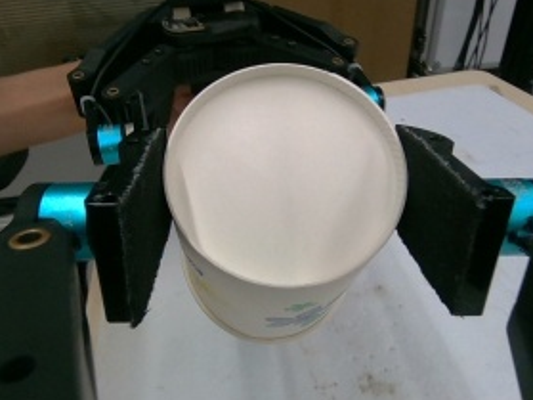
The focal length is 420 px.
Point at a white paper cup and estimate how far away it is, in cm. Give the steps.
Location: (285, 163)
Opposite edges: (179, 121), (363, 264)
Span in pixels = √((363 - 179)² + (264 - 121)²) = 233 px
True span ≈ 5.3 cm
Distance from the camera = focal length × true span / span in pixels = 420 × 5.3 / 233 = 9.6 cm
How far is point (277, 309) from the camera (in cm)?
9.7
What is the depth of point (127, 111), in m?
0.169
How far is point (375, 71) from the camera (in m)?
1.943
